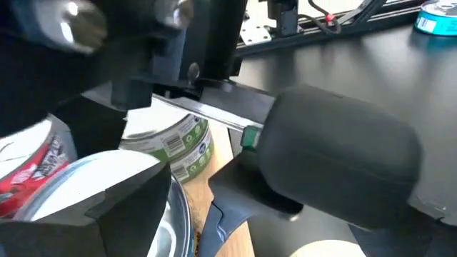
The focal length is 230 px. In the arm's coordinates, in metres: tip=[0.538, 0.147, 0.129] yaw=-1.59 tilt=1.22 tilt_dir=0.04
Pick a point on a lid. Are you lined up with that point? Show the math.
Lid: at (79, 188)
Where the gripper would land if lowered straight down: (251, 171)
Error right in the picture ≈ -0.095 m
Error up in the picture ≈ 0.004 m
Picture right, in the arm's axes = (cos(yaw), sin(yaw)) = (cos(-1.59), sin(-1.59)) = (-0.019, -1.000)
Picture up, in the arm's axes = (-sin(yaw), cos(yaw)) = (1.000, -0.019)
Move = error right * picture right + error up * picture up = -0.095 * (-0.019, -1.000) + 0.004 * (1.000, -0.019) = (0.006, 0.095) m
Target = tip + move = (0.538, 0.147) + (0.006, 0.095) = (0.544, 0.242) m
Length of the move = sqrt(0.006^2 + 0.095^2) = 0.095 m
Lined up (within 0.02 m)? 0.095 >= 0.02, so no
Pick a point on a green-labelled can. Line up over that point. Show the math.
Green-labelled can: at (179, 143)
Where the gripper would land if lowered straight down: (251, 171)
Error right in the picture ≈ -0.056 m
Error up in the picture ≈ 0.061 m
Picture right, in the arm's axes = (cos(yaw), sin(yaw)) = (cos(-1.59), sin(-1.59)) = (-0.019, -1.000)
Picture up, in the arm's axes = (-sin(yaw), cos(yaw)) = (1.000, -0.019)
Move = error right * picture right + error up * picture up = -0.056 * (-0.019, -1.000) + 0.061 * (1.000, -0.019) = (0.062, 0.055) m
Target = tip + move = (0.538, 0.147) + (0.062, 0.055) = (0.600, 0.202) m
Length of the move = sqrt(0.062^2 + 0.055^2) = 0.083 m
Lined up to begin with (within 0.02 m)? 0.083 >= 0.02, so no
